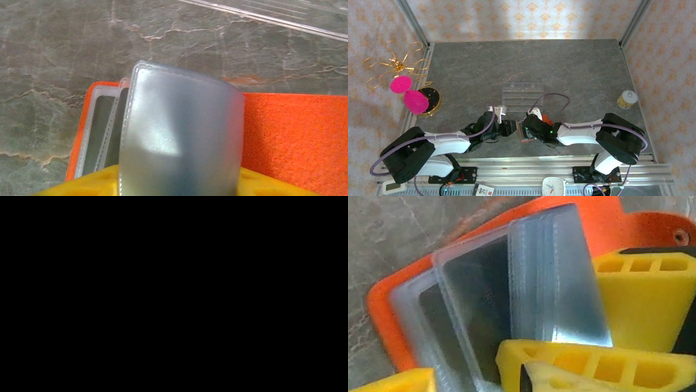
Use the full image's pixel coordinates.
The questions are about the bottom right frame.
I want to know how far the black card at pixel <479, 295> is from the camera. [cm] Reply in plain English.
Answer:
Roughly 14.0cm from the viewpoint.
